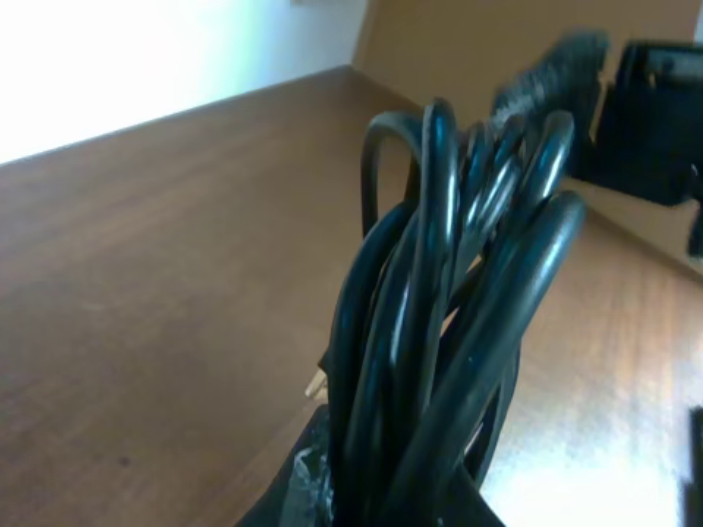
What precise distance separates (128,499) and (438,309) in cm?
31.9

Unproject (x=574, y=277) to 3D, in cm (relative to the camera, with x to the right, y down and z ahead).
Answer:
(31.9, 2.0, 65.7)

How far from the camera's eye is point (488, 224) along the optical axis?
0.086 meters

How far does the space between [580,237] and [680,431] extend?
33.3 centimetres

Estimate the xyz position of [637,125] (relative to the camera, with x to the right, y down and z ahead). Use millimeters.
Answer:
(132, -64, 209)

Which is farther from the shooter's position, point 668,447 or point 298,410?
point 668,447

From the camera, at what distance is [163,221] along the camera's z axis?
499 mm

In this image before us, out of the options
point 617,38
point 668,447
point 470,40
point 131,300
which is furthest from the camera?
point 470,40

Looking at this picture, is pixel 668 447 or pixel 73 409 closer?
pixel 73 409

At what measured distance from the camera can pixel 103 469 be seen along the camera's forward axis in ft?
1.060

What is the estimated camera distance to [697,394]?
554 mm

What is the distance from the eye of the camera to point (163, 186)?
53.8 centimetres

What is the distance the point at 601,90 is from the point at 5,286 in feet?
1.463

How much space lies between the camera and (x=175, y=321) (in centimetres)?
41.9

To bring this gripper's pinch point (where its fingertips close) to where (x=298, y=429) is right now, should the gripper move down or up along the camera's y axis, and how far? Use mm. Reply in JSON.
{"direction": "down", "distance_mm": 98}

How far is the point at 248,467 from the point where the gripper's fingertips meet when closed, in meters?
0.289

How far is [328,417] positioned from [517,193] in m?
0.052

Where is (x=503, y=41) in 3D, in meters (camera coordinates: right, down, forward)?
(0.261, -0.381, 0.798)

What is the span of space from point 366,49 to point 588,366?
72.9 cm

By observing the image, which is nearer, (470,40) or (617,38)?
(617,38)

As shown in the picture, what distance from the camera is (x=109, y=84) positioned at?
53.9cm

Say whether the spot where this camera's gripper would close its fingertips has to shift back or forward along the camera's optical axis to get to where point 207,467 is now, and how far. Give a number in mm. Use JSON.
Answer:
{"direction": "forward", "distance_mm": 246}

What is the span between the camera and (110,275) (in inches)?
17.07

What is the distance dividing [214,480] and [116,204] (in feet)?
0.988

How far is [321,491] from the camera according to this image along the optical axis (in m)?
0.063

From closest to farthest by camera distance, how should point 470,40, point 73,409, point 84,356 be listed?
1. point 73,409
2. point 84,356
3. point 470,40

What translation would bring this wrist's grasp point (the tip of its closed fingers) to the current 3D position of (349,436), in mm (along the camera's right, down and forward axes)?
(-6, -6, -18)
